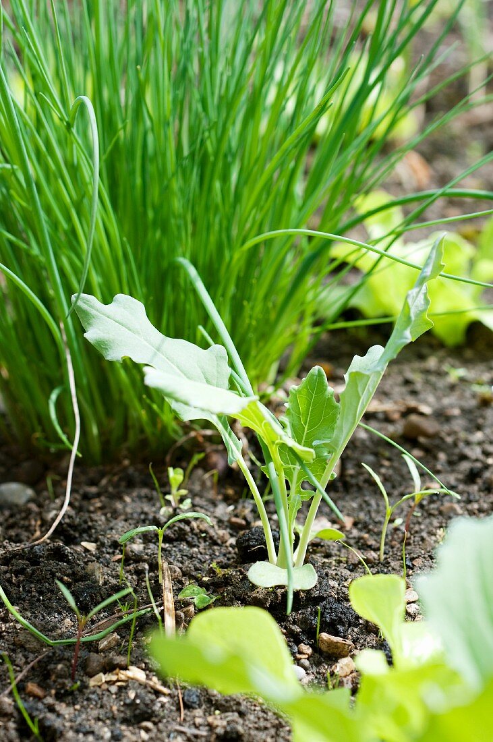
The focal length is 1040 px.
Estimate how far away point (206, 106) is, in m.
0.355
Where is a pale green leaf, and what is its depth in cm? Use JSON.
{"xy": [230, 653], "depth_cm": 22.2}
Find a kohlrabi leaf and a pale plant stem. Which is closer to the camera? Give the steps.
Kohlrabi leaf: at (381, 356), depth ~ 28.7 cm
Pale plant stem: at (75, 440), depth ~ 32.9 cm
Depths: 28.7 < 32.9
Closer to the camera: kohlrabi leaf
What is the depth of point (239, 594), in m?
0.319
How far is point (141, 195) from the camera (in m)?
0.379
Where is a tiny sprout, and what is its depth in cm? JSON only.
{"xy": [162, 566], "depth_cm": 33.3}
